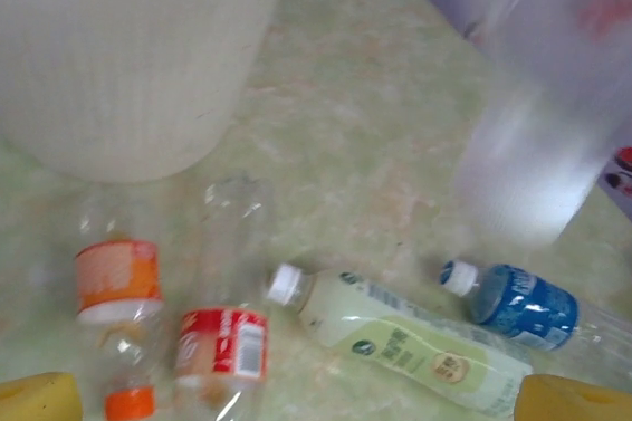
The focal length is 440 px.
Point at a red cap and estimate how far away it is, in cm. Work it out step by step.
Location: (133, 404)
Edge pixels: (105, 410), (153, 400)
Span in the image = √((153 - 105)² + (410 - 400)²) = 49 px
Real span ≈ 2.9 cm
Distance from the camera = focal length · real span / span in the image = 440 · 2.9 / 49 = 26.0 cm
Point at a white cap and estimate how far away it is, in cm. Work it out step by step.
Location: (459, 276)
Edge pixels: (444, 269), (474, 284)
Span in the image = √((474 - 444)² + (284 - 269)²) = 34 px
Real span ≈ 2.9 cm
Distance from the camera = focal length · real span / span in the image = 440 · 2.9 / 34 = 37.5 cm
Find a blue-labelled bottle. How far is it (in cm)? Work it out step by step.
Location: (602, 348)
Edge pixels: (536, 349), (564, 290)
Span in the image = √((564 - 536)² + (349 - 290)²) = 65 px
Real span ≈ 5.8 cm
Distance from the camera = focal length · real span / span in the image = 440 · 5.8 / 65 = 39.3 cm
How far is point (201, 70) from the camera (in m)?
0.277
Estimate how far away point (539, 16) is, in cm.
61.3
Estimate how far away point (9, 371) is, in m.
0.290
